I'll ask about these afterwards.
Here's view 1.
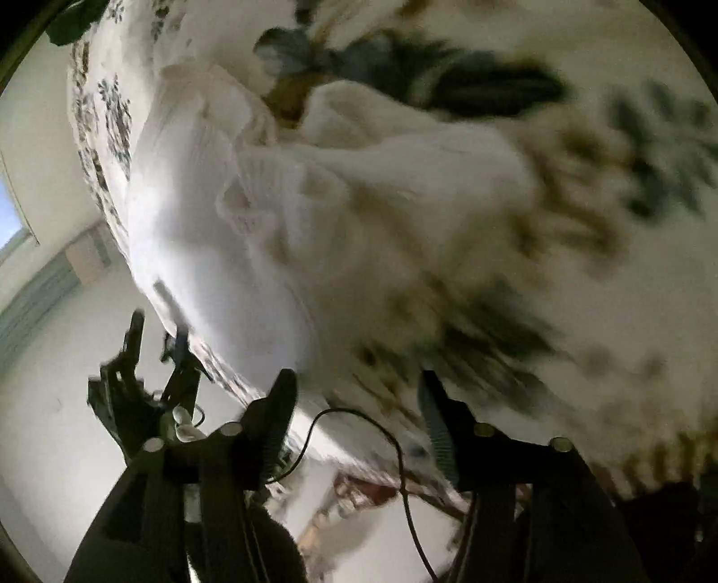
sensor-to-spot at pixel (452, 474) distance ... 6.7 cm
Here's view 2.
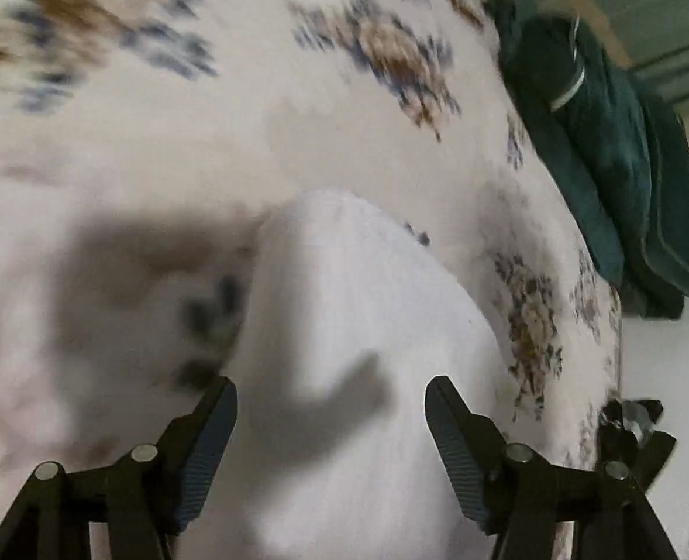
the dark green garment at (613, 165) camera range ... 53.6 cm
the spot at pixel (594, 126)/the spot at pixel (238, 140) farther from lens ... the spot at pixel (594, 126)
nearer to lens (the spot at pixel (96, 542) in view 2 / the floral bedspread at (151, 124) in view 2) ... the spot at pixel (96, 542) in view 2
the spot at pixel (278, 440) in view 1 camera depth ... 8.3 cm
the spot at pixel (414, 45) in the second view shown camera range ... 38.1 cm
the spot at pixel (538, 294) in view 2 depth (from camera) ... 44.5 cm
